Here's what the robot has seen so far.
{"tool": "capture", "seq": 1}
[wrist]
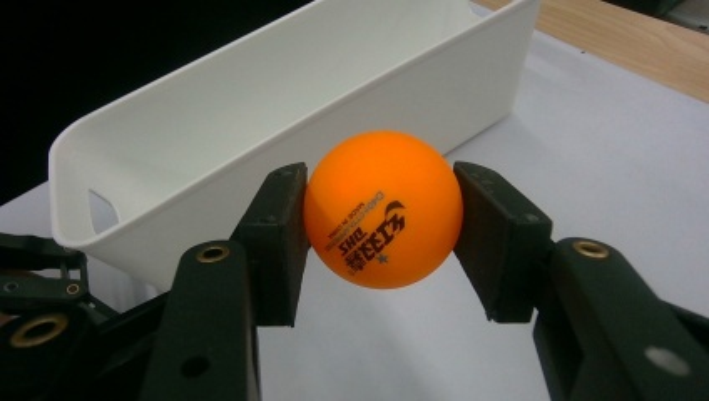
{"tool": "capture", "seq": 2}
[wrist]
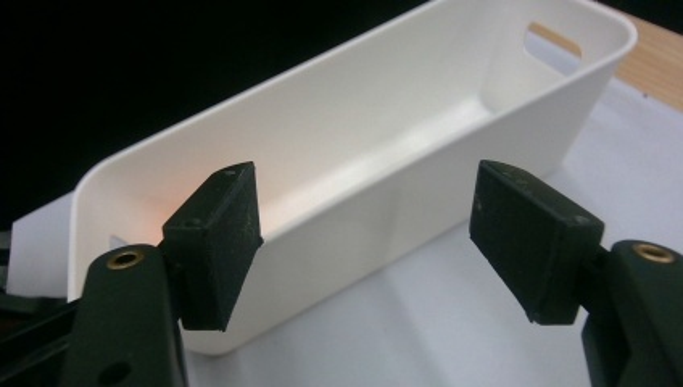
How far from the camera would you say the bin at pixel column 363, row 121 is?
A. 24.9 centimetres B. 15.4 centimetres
A
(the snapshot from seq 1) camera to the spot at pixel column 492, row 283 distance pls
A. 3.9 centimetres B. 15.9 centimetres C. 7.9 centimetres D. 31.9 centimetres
C
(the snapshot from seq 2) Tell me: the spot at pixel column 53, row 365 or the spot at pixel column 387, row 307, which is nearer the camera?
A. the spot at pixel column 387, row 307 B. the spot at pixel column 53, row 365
B
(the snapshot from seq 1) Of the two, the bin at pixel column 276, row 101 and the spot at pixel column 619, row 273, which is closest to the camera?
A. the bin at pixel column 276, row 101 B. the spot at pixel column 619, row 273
B
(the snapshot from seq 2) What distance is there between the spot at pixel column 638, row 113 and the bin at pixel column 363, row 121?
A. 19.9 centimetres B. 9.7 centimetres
A
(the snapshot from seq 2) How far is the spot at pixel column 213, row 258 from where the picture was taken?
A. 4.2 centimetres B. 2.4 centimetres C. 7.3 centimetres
C
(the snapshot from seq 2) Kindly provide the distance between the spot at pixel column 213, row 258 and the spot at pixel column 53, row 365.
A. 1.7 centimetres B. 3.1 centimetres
B
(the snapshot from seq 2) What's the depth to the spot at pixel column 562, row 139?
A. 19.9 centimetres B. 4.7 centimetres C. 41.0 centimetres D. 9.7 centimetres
A
